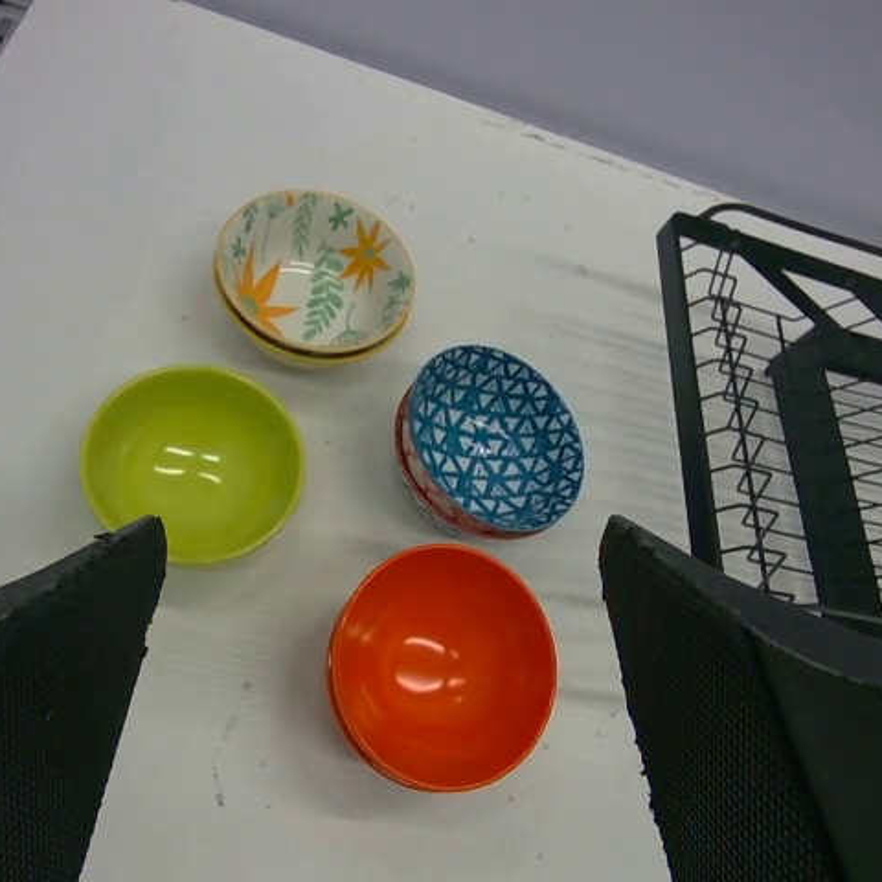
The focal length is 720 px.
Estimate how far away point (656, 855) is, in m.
0.404
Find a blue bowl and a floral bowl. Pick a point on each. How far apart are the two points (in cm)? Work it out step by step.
Blue bowl: pixel (498, 441), depth ≈ 46.4 cm
Floral bowl: pixel (315, 271), depth ≈ 48.2 cm
Offset in the image plane ≈ 16.7 cm
Depth offset = 48.2 - 46.4 = 1.8 cm
Straight-line distance = √(offset in the image plane² + depth offset²) = √(16.7² + 1.8²) = 16.8 cm
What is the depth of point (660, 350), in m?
0.581
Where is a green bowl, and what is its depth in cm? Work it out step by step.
Location: (192, 445)
Edge pixels: (98, 411), (291, 513)
Apparent size = √((291 - 98)² + (513 - 411)²) = 218 px
Actual size ≈ 11.0 cm
Distance from the camera = focal length · actual size / apparent size = 720 · 11.0 / 218 = 36.3 cm
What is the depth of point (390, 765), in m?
0.329
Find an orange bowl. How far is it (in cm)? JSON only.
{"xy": [441, 644], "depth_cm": 37.9}
